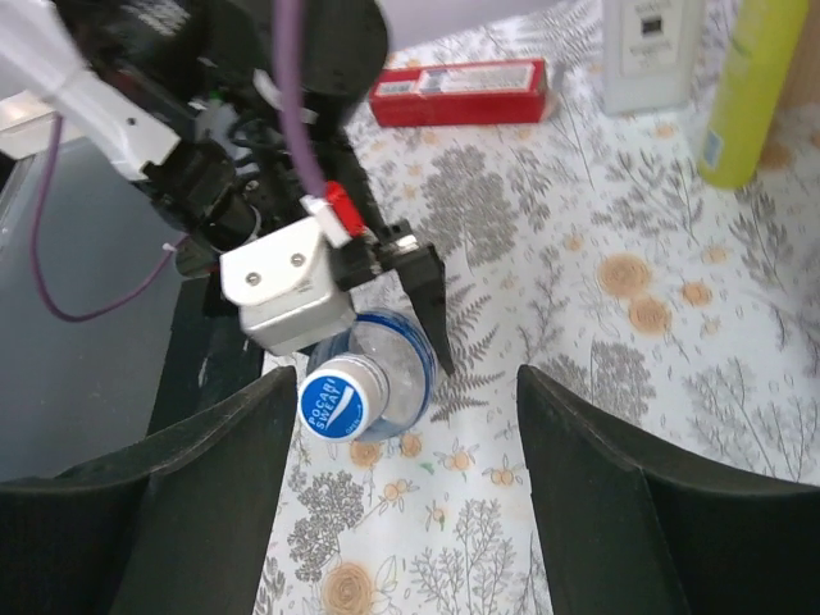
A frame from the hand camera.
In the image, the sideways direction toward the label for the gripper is right.
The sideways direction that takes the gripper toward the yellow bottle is right.
